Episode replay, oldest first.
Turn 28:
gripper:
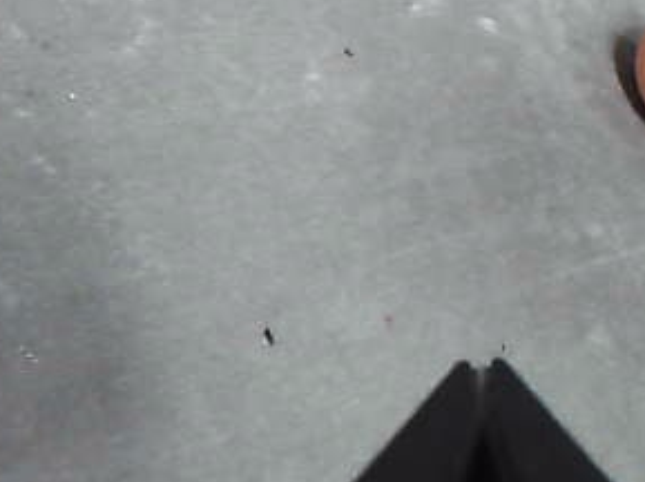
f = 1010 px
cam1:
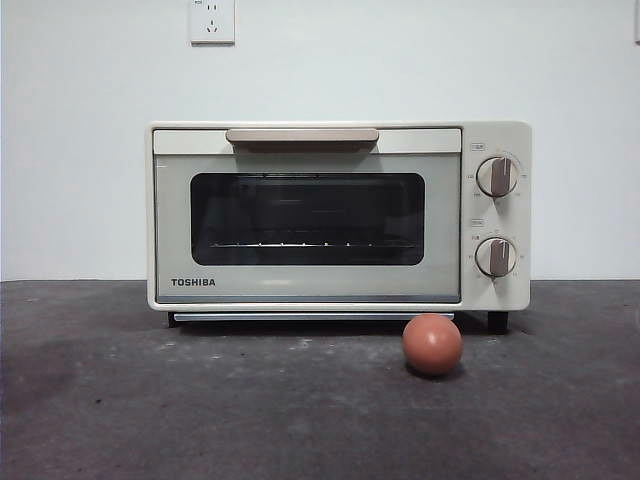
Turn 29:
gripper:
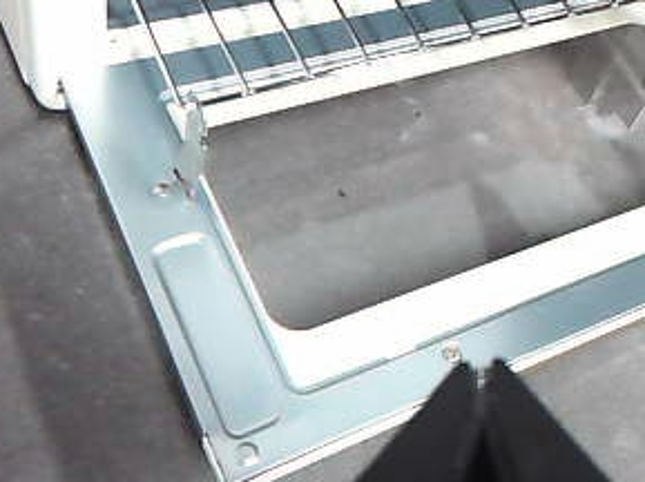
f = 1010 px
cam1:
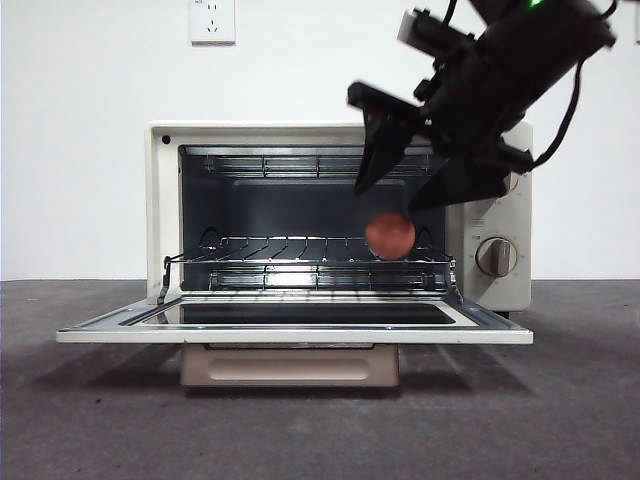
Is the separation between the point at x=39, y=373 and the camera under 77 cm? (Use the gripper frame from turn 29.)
yep
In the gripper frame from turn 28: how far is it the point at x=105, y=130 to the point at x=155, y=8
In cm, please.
5.5
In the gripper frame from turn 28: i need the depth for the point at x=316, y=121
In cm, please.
38.1
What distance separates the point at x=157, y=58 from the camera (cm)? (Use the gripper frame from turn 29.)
38.7
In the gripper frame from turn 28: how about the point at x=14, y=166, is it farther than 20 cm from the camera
yep
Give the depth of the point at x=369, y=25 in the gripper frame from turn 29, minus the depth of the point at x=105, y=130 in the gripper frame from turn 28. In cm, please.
8.0
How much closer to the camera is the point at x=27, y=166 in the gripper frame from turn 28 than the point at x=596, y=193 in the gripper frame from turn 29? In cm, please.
11.0
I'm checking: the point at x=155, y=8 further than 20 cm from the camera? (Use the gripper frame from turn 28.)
yep
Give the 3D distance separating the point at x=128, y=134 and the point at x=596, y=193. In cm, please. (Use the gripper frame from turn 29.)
20.4
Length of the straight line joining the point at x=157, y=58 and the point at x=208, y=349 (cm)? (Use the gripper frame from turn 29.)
10.9
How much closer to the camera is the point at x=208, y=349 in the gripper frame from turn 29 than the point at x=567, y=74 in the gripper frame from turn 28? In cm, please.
6.2
